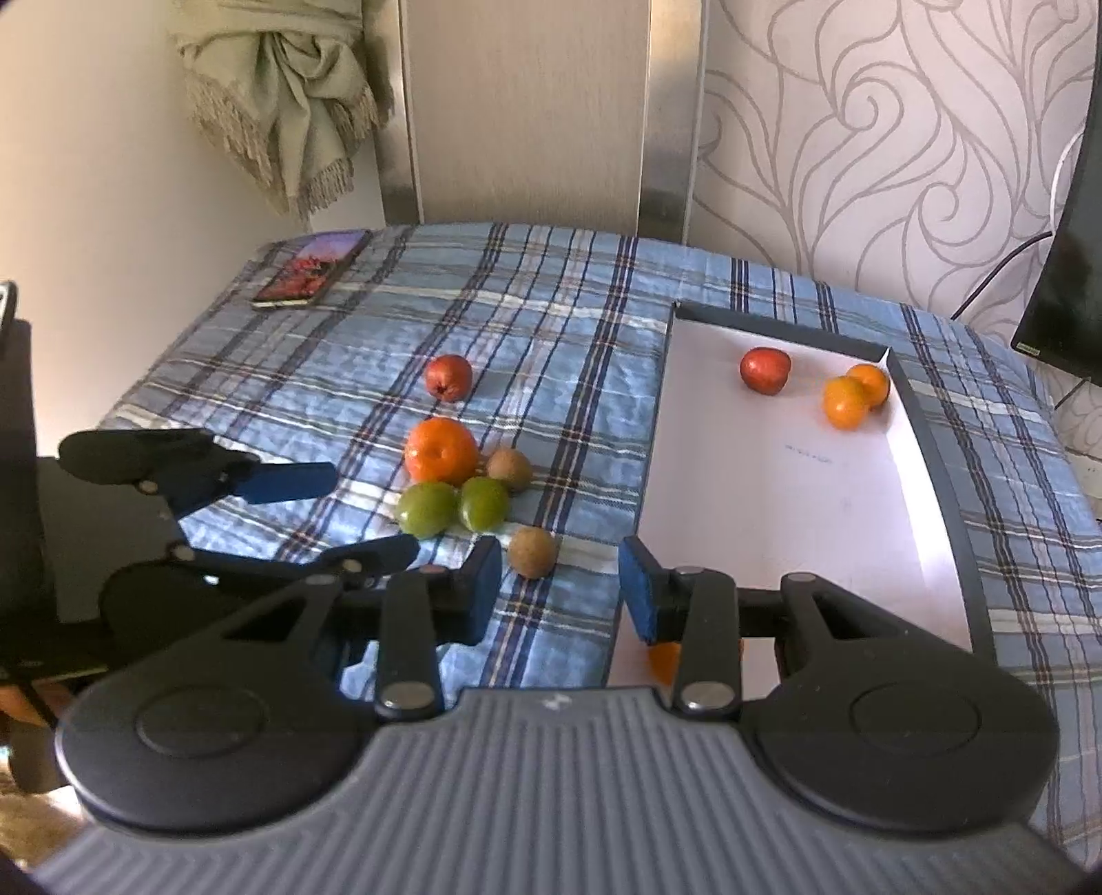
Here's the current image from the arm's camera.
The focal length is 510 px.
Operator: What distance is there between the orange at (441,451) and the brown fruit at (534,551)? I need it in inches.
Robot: Estimated: 2.9 in.
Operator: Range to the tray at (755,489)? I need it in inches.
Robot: The depth is 10.8 in.
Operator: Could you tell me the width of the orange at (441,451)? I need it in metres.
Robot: Maybe 0.040 m.
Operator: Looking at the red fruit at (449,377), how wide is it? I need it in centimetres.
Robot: 3.0 cm, roughly.
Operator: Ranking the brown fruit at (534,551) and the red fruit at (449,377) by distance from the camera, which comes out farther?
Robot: The red fruit is deeper.
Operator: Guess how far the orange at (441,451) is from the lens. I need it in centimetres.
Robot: Depth: 26.0 cm.
